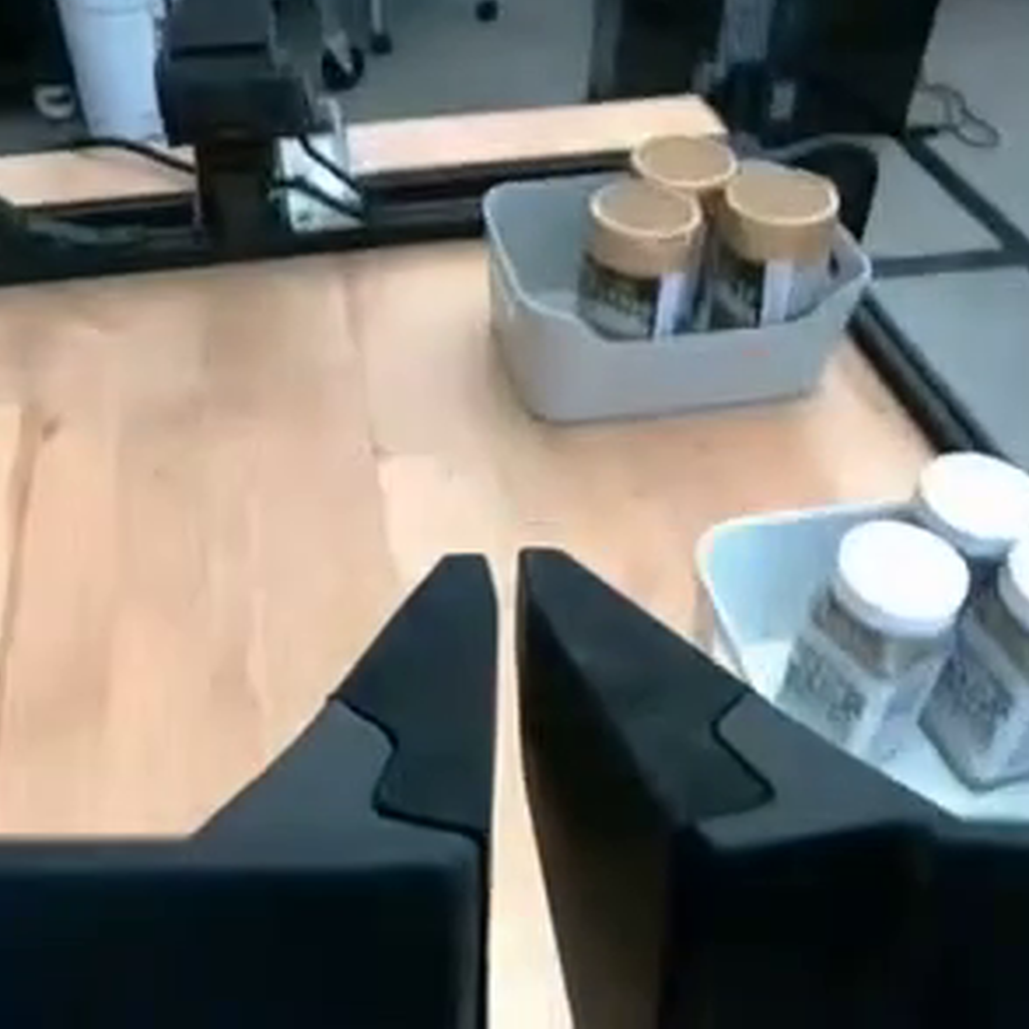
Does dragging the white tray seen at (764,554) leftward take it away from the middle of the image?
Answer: No.
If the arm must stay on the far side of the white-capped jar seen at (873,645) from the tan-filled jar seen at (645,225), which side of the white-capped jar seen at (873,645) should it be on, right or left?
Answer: Right.
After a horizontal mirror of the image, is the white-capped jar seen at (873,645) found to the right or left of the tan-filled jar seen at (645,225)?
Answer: Left.
